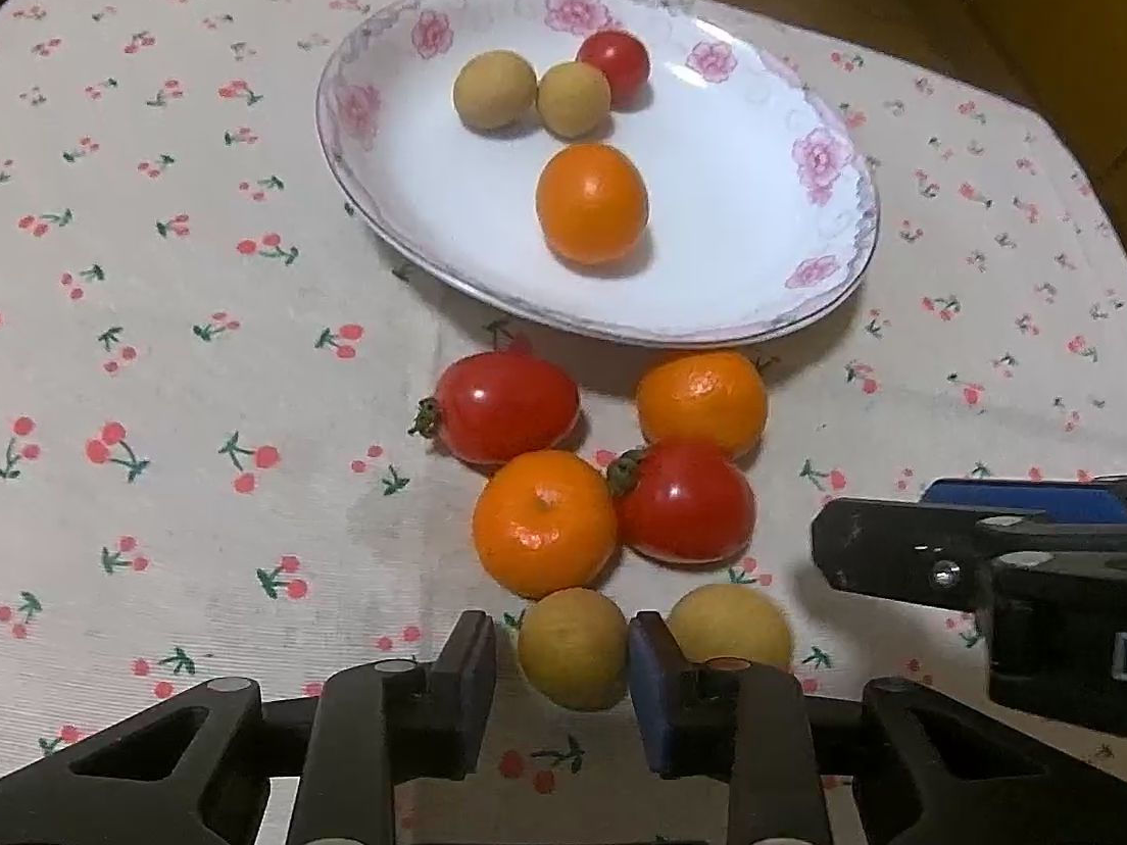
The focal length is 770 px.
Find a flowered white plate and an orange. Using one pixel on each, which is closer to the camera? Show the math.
Flowered white plate: at (761, 235), depth ≈ 24.9 cm
Orange: at (545, 520), depth ≈ 16.8 cm
Depths: 16.8 < 24.9
Answer: orange
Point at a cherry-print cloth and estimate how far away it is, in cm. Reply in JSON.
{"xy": [92, 368], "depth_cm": 18.0}
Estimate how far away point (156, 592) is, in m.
0.161
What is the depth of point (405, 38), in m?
0.237
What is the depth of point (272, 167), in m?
0.230
